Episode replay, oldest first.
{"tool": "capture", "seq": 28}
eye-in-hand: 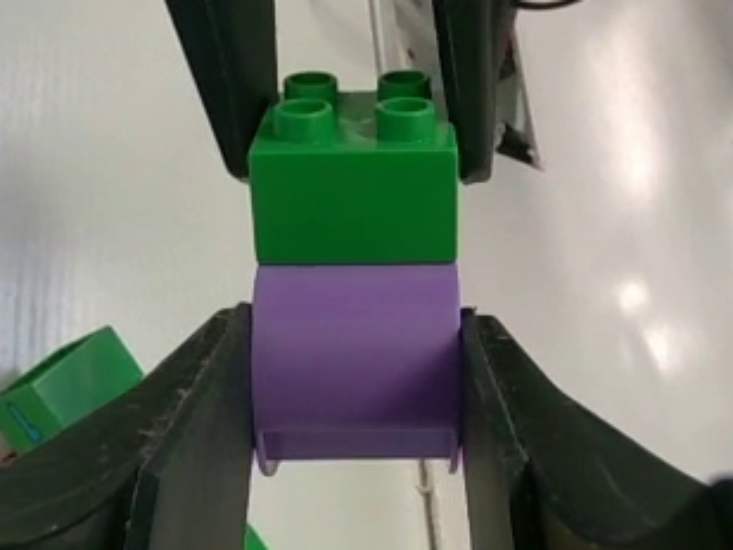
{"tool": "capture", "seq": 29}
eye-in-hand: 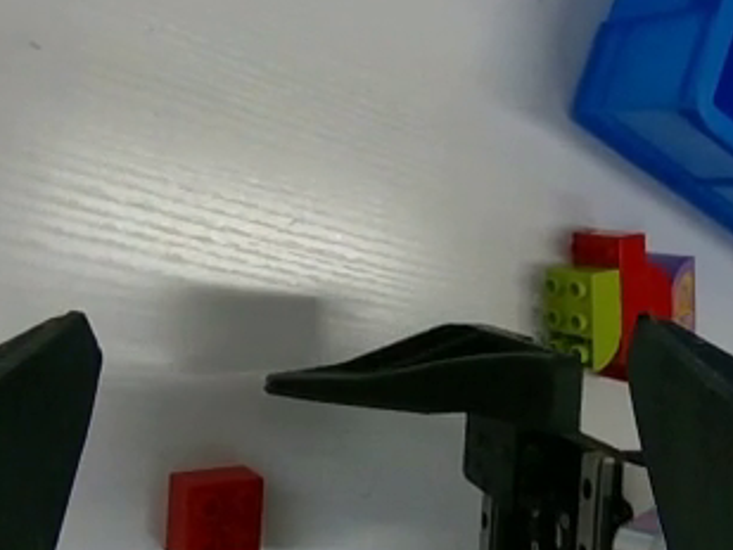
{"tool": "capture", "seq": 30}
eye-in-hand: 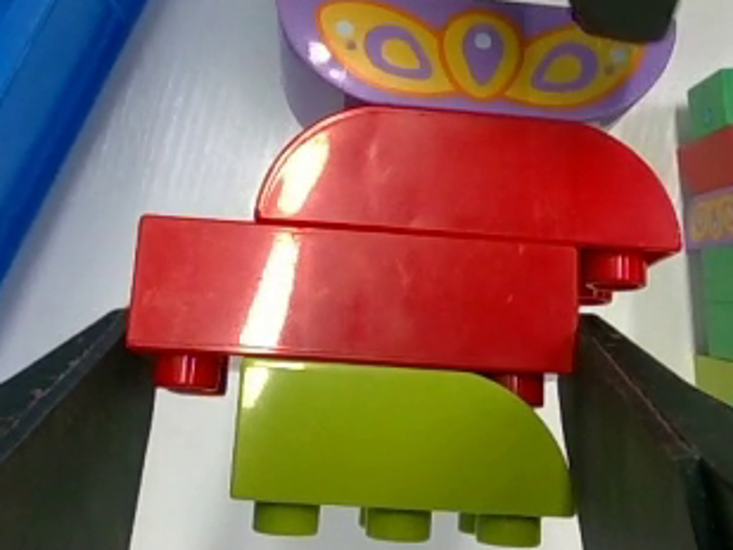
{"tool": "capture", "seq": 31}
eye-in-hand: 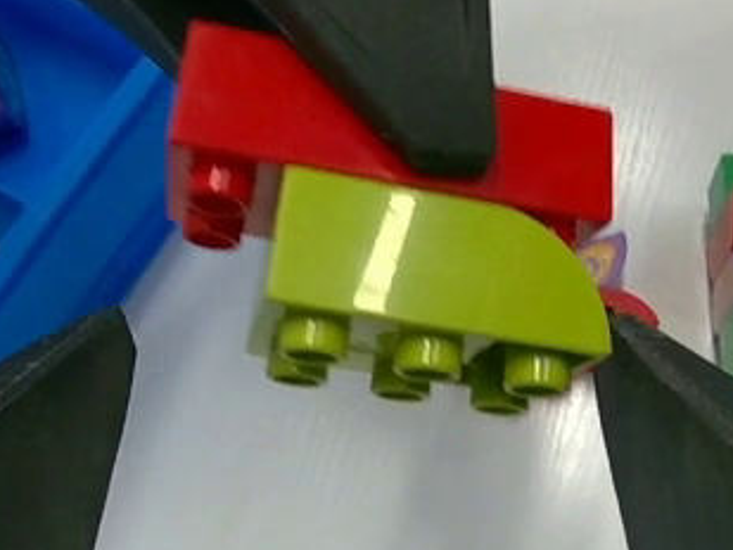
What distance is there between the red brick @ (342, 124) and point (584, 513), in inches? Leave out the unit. 10.1
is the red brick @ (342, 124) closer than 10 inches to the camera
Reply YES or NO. YES.
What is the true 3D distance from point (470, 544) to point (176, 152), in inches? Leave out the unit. 10.2
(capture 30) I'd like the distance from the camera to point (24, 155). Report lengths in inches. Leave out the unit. 12.3
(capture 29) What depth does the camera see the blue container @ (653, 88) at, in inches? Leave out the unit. 16.3
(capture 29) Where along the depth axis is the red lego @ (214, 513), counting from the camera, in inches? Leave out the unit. 13.9
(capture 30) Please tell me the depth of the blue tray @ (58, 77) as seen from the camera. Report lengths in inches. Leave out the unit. 11.9
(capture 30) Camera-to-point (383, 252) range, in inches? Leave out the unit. 5.1
